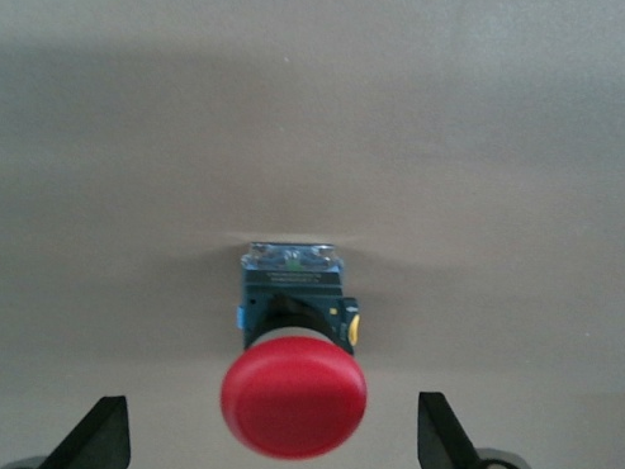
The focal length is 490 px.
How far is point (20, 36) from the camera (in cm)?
16.2
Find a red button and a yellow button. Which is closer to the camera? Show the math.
Red button: at (293, 392), depth ≈ 12.8 cm
Yellow button: at (355, 322), depth ≈ 16.5 cm
Compare the depths: 12.8 < 16.5
Closer: red button
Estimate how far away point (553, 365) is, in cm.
22.0
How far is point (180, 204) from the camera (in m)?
0.18
